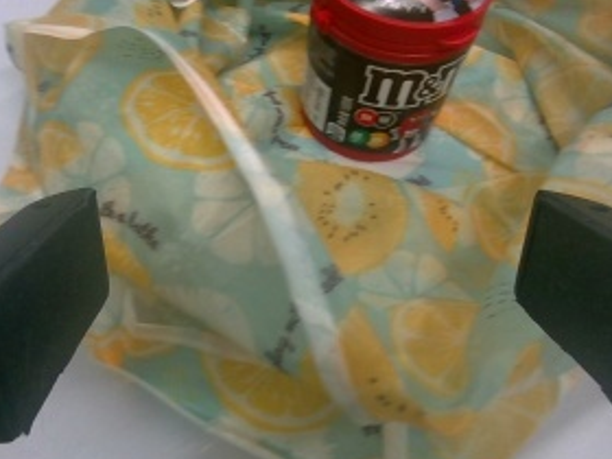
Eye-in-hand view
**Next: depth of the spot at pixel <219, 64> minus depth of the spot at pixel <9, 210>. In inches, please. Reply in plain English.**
Subtracting the depth of the spot at pixel <9, 210> from that of the spot at pixel <219, 64> gives 1.7 inches.

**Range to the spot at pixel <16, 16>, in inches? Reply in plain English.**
Seen from the camera, the spot at pixel <16, 16> lies at a depth of 9.9 inches.

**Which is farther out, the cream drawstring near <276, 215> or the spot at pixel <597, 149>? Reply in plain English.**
Of the cream drawstring near <276, 215> and the spot at pixel <597, 149>, the camera is farther from the spot at pixel <597, 149>.

